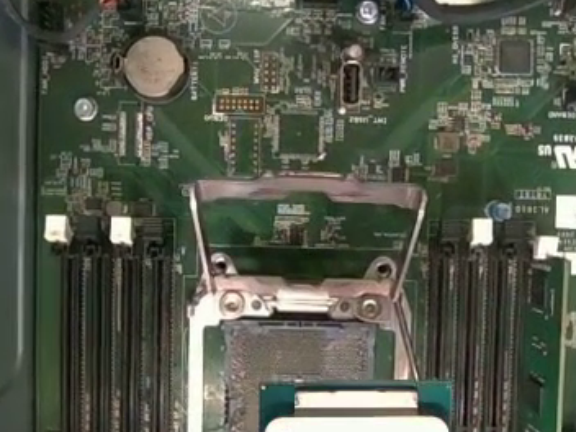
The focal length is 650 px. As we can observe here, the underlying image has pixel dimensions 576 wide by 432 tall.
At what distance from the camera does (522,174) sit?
22.2 centimetres

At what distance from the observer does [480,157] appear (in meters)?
0.223

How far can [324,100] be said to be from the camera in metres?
0.223

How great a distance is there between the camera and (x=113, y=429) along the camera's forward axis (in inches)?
8.90

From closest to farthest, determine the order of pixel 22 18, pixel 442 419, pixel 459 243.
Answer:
pixel 442 419
pixel 22 18
pixel 459 243

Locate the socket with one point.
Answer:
(297, 372)

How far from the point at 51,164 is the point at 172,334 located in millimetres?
71

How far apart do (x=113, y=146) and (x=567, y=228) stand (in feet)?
0.525

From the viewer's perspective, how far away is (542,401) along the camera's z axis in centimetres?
20.2

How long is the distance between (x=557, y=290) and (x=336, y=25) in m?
0.114

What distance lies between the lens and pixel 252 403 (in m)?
0.222

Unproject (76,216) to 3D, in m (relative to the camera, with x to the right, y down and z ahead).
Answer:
(-0.068, 0.000, 0.211)

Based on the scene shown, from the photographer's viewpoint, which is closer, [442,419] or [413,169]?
[442,419]

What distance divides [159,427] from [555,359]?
0.439 feet

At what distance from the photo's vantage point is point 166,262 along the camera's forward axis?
0.222m

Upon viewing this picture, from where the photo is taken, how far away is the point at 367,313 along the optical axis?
0.217 m

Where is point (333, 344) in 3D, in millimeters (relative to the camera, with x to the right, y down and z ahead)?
(16, 44, 221)

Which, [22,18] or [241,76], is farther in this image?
[241,76]
